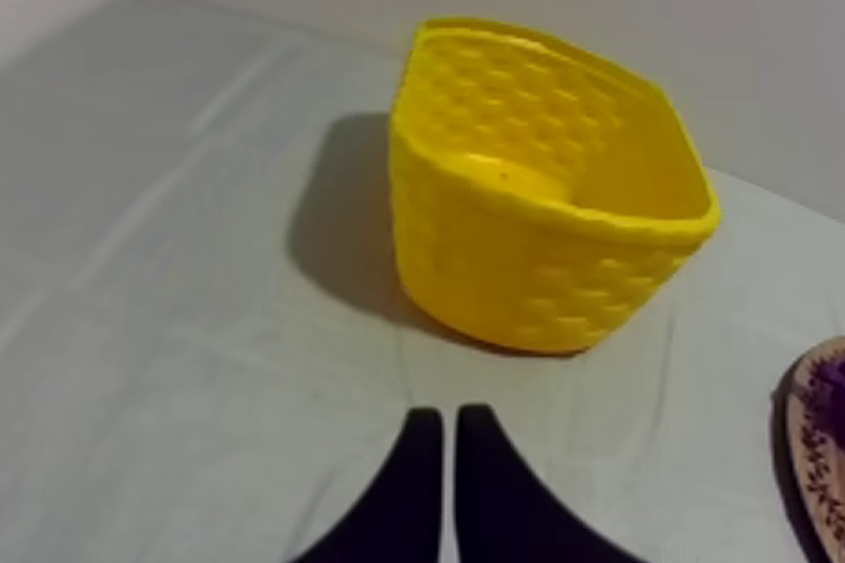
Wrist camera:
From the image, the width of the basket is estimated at 0.167 m.
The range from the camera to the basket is 0.545 m.
